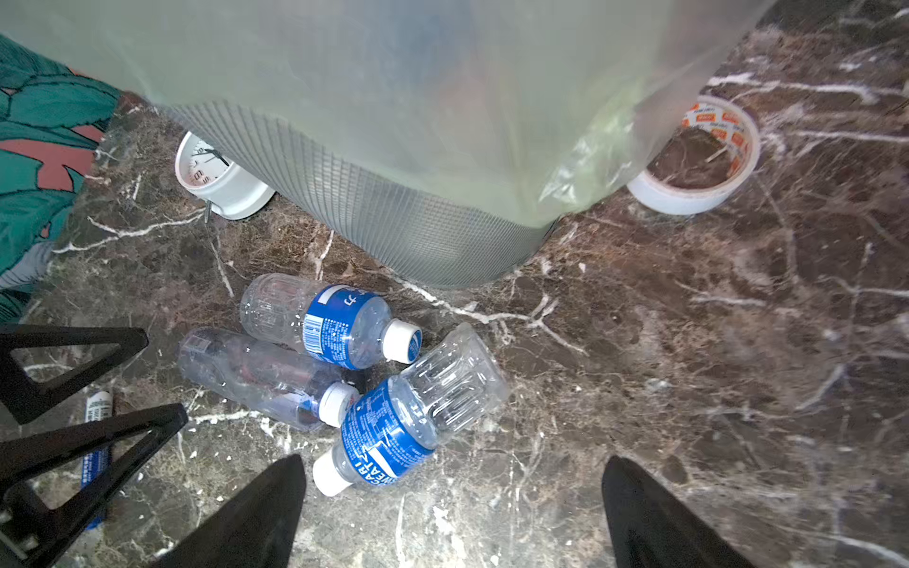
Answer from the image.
Distance, the white tape roll at pixel (715, 115) to the blue-labelled bottle at pixel (333, 322)?
[A] 35.3cm
[B] 21.2cm
A

Estimate depth: the blue-labelled bottle at pixel (333, 322).
[A] 12.6cm
[B] 25.2cm
B

